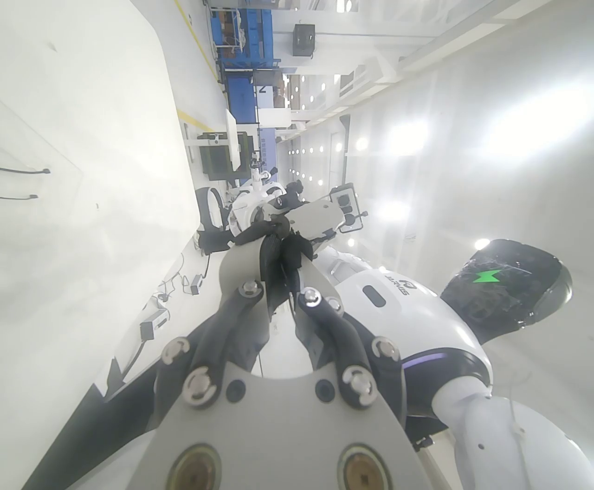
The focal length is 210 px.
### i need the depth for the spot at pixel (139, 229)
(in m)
0.426

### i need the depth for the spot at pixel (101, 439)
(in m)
0.395

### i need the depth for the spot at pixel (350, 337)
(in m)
0.072

